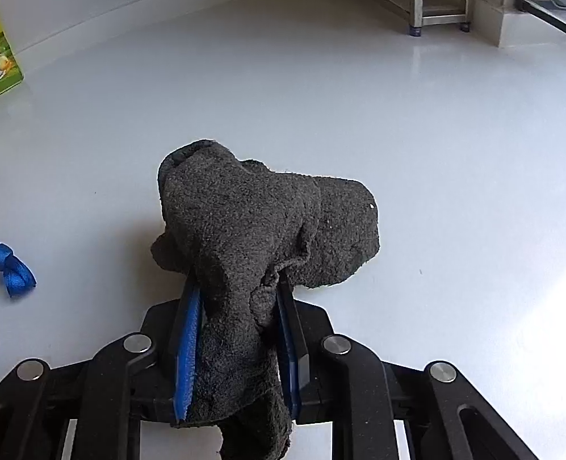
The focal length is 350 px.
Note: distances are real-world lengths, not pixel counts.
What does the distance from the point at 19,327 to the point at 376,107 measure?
0.27 metres

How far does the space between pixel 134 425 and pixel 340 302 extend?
108 millimetres

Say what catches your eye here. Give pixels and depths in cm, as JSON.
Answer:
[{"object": "dark grey rag", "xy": [262, 230], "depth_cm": 11.0}, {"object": "white counter", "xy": [488, 180], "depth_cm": 17.9}]

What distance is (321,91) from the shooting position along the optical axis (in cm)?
24.6

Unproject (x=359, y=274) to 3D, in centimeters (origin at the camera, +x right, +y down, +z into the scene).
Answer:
(3.5, 2.1, 15.7)

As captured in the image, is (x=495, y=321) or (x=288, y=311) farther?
(x=495, y=321)

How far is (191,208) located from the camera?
0.12m

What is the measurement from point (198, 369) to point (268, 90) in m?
0.22

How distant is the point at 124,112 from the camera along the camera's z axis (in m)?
0.27

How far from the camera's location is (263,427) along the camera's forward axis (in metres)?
0.09

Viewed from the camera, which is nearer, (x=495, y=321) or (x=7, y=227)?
(x=495, y=321)

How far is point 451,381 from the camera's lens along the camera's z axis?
0.222ft

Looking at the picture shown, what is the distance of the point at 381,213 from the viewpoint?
6.91 inches

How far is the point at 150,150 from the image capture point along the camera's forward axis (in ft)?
0.74

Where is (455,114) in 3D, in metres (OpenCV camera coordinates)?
(0.124, -0.077, 0.216)

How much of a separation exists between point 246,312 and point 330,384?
0.04 meters

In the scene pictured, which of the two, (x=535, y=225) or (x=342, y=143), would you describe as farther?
(x=342, y=143)

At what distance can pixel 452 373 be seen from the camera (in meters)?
0.07
